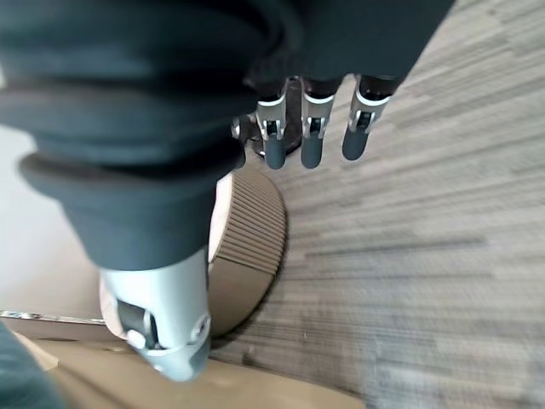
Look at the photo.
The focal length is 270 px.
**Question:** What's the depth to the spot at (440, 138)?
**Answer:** Somewhere near 61.2 centimeters.

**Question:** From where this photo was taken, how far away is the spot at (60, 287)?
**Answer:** Close to 82.8 centimeters.

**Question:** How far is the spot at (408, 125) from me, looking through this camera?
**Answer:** Close to 67.0 centimeters.

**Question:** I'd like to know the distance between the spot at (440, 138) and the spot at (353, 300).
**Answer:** approx 41.8 centimeters

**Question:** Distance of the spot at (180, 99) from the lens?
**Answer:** Its depth is about 4.2 centimeters.

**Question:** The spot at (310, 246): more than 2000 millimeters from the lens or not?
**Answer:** no

